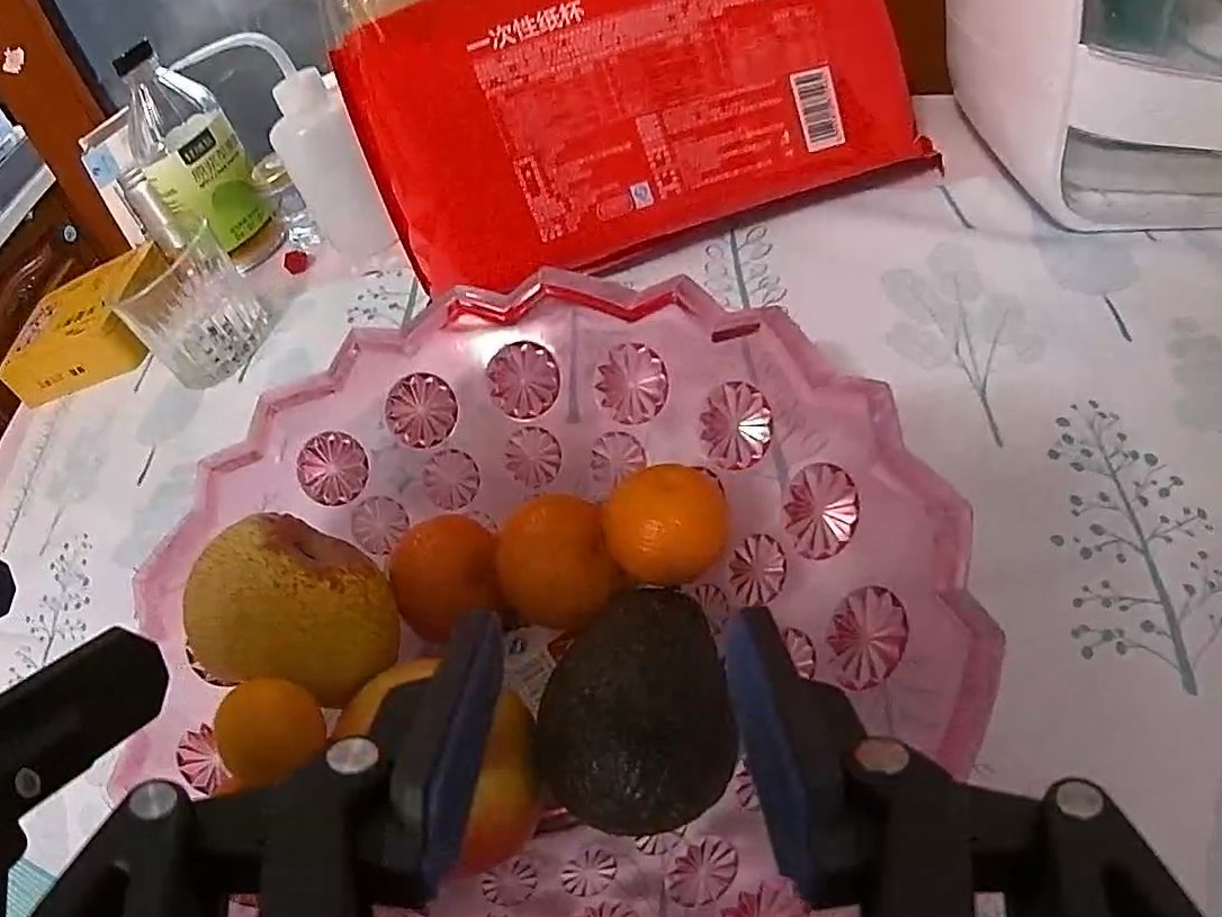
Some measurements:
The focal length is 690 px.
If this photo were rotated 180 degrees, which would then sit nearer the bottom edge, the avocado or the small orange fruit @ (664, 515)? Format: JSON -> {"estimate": "the small orange fruit"}
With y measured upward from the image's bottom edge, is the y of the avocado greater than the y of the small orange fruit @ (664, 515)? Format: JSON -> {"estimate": "no"}
